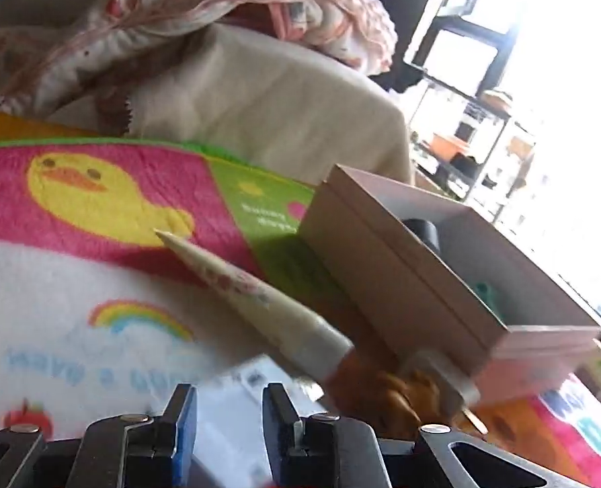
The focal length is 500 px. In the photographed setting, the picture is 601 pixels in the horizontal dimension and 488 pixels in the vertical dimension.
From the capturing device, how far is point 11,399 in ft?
0.509

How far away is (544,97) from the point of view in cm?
239.5

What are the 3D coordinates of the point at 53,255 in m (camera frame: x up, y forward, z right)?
(-0.005, 0.237, -0.126)

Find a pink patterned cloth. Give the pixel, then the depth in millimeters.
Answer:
[213,5], 463 millimeters

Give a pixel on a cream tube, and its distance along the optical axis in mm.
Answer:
(253, 301), 259 mm

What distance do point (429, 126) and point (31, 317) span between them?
9.188 feet

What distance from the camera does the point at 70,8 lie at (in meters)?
0.861

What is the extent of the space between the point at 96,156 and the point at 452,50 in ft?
10.078

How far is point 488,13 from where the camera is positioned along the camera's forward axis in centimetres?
261.2

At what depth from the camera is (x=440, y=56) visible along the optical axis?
304.5 centimetres

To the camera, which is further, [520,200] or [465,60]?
[465,60]

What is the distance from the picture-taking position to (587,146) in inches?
86.85

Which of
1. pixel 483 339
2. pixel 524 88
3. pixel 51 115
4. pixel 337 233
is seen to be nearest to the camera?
pixel 483 339

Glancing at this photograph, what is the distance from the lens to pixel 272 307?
0.837 ft

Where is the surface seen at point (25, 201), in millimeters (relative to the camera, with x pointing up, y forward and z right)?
(27, 266, -161)

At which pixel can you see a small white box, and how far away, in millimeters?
[230, 449], 168 millimeters

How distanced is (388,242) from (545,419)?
0.188 metres

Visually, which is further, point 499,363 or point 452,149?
point 452,149

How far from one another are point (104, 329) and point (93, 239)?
7.7 centimetres

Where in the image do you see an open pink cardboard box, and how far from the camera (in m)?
[401, 267], 0.313 m

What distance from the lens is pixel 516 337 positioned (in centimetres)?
26.0
